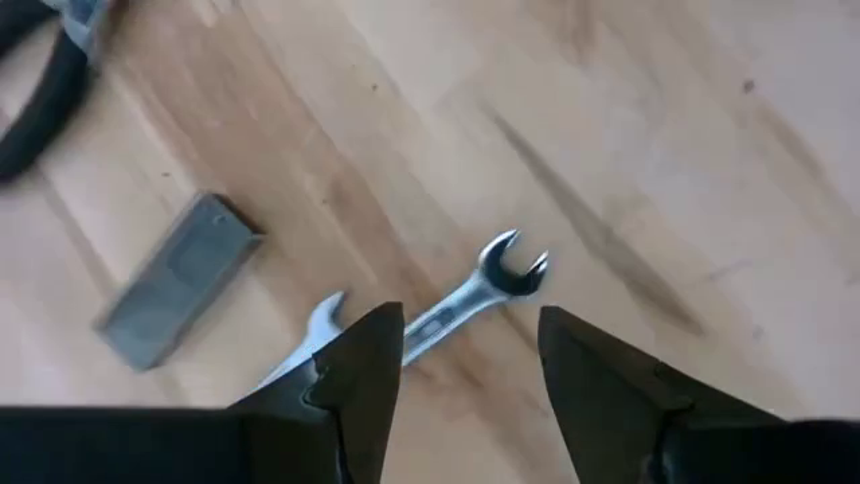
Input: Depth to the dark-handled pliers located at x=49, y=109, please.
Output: ~16.2 cm
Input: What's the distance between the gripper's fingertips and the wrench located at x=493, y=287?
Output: ~4.1 cm
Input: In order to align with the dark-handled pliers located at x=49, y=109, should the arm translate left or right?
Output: left
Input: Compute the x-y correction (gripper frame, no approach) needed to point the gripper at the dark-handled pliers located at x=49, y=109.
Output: left by 15.5 cm, then up by 4.6 cm
